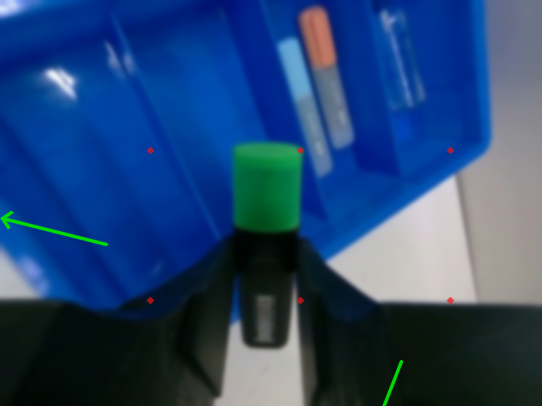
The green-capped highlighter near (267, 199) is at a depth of 0.123 meters.
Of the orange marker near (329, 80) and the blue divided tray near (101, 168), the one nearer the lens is the blue divided tray.
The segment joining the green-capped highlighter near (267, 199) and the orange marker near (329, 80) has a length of 0.189 meters.
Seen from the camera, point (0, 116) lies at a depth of 0.195 meters.
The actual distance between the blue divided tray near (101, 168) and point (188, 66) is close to 0.094 meters.
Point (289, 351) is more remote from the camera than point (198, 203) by 0.145 meters.
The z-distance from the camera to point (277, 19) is 0.256 meters.
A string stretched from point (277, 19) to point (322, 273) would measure 0.226 meters.
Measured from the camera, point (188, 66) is 0.235 meters away.
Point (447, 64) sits 0.286 meters from the camera.
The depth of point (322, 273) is 0.099 meters.
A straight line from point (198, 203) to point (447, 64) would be 0.242 meters long.
